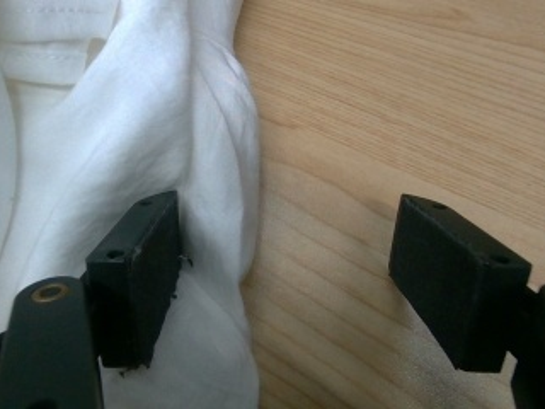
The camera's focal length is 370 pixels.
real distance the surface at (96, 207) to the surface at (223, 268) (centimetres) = 3.4
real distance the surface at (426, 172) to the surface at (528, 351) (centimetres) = 7.4
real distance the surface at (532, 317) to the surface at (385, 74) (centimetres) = 11.2
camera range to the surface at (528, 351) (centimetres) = 6.6
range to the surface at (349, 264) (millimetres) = 113
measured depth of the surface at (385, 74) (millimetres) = 152
